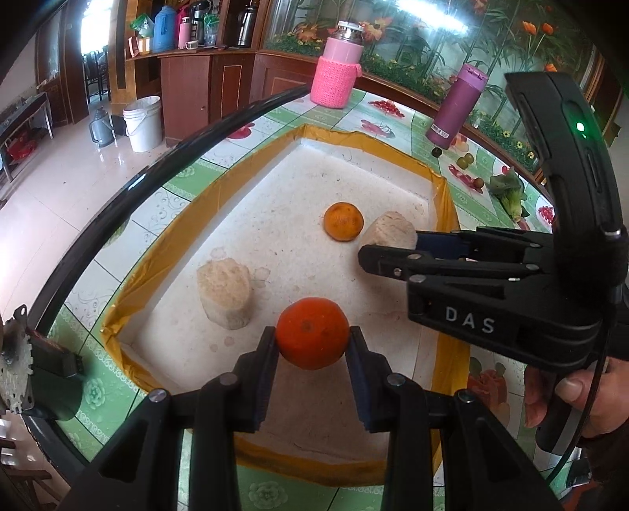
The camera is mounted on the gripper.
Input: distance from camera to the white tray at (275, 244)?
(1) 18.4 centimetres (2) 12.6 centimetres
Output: (1) 18.4 centimetres
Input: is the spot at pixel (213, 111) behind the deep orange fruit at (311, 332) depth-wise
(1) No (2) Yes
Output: (2) Yes
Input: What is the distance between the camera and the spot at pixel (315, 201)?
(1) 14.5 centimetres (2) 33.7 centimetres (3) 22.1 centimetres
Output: (3) 22.1 centimetres
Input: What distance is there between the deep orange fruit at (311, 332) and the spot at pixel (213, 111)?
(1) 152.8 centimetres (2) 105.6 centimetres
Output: (1) 152.8 centimetres
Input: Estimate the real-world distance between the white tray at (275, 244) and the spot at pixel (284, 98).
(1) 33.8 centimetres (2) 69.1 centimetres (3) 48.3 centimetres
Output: (1) 33.8 centimetres
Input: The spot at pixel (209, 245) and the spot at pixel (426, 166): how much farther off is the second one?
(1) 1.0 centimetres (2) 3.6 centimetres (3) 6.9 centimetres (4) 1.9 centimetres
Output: (3) 6.9 centimetres
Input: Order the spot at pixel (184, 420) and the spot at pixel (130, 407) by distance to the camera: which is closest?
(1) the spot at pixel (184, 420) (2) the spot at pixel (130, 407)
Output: (1) the spot at pixel (184, 420)
